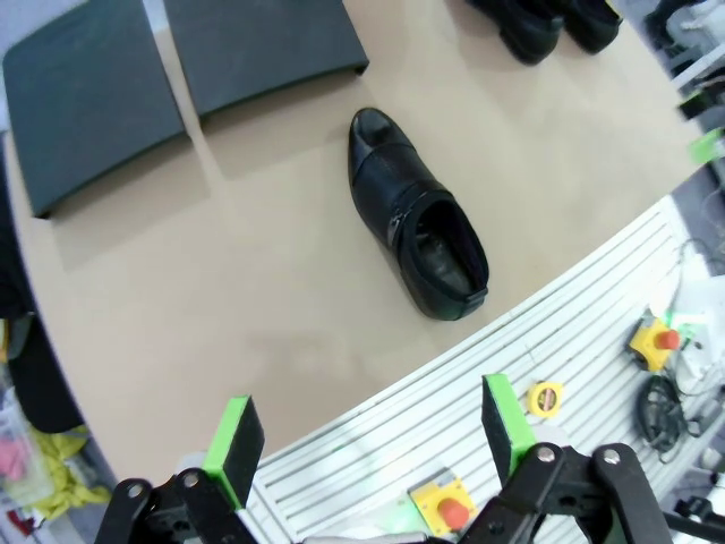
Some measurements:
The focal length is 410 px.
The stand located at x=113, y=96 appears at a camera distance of 38 centimeters.
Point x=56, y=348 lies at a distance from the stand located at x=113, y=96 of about 31 centimeters.
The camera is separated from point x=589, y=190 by 55 centimeters.
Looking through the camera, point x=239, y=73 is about 42 centimeters away.
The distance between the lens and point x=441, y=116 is 53 centimeters.
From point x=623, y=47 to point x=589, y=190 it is 40 centimeters.
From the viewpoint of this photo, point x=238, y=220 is 47 centimeters away.
